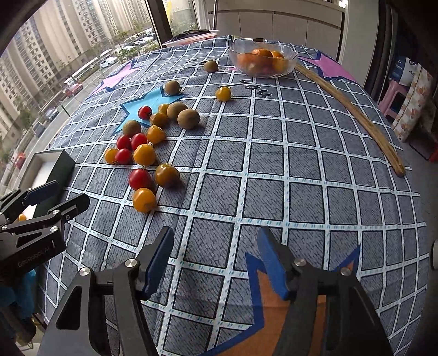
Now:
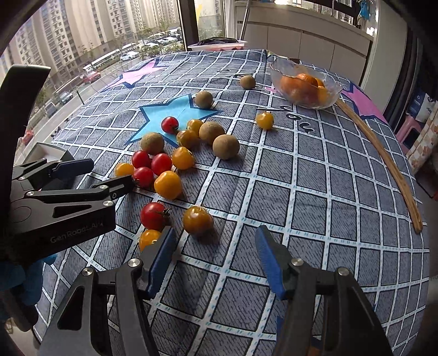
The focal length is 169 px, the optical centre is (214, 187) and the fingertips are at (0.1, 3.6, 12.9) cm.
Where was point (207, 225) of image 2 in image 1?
[174, 177]
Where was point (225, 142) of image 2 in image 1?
[185, 115]
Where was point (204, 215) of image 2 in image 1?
[170, 169]
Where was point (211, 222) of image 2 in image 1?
[177, 174]
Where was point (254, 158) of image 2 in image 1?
[214, 124]
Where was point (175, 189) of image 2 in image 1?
[150, 157]
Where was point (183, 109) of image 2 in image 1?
[156, 99]
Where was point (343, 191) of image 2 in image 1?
[302, 138]
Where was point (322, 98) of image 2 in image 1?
[277, 66]
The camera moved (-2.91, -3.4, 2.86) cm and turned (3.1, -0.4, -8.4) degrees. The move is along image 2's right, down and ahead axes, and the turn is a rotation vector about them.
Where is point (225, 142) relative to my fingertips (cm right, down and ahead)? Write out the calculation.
In image 1: (185, 115)
Lens distortion: small
Corrected for the turn = (185, 115) rotated by (-3.1, 0.4, 8.4) degrees = (197, 122)
Parallax in x = 197 − 225 = -28 px
Pixels from centre = 197 − 214 = -17 px
Depth = (focal length × move right − pixels from centre × move ahead) ÷ parallax = (169 × (-2.91) − (-17) × 2.86) ÷ (-28) = (-491.79 − (-48.62)) ÷ (-28) = -443.17 ÷ (-28) = 15.8 cm
Right of the camera = (x − centre x) × depth ÷ focal length = (225 − 214) × 15.8 ÷ 169 = 1.0 cm
Down from the camera = (y − centre y) × depth ÷ focal length = (142 − 187) × 15.8 ÷ 169 = -4.2 cm
From the fingertips = (right, down, depth) − fingertips = (1.0, -4.2, 15.8) − (0.1, 3.6, 12.9) = (0.9, -7.8, 2.9) cm
Between the fingers? no
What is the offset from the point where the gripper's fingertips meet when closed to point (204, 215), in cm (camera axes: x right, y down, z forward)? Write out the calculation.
In image 1: (170, 169)
Lens distortion: small
Corrected for the turn = (170, 169) rotated by (-3.1, 0.4, 8.4) degrees = (174, 172)
Parallax in y = 172 − 215 = -43 px
Pixels from centre = 172 − 187 = -15 px
Depth = (focal length × move down − pixels from centre × move ahead) ÷ parallax = (169 × (-3.4) − (-15) × 2.86) ÷ (-43) = (-574.6 − (-42.9)) ÷ (-43) = -531.7 ÷ (-43) = 12.4 cm
Right of the camera = (x − centre x) × depth ÷ focal length = (204 − 214) × 12.4 ÷ 169 = -0.7 cm
Down from the camera = (y − centre y) × depth ÷ focal length = (215 − 187) × 12.4 ÷ 169 = 2.1 cm
From the fingertips = (right, down, depth) − fingertips = (-0.7, 2.1, 12.4) − (0.1, 3.6, 12.9) = (-0.8, -1.5, -0.5) cm
Between the fingers? maybe
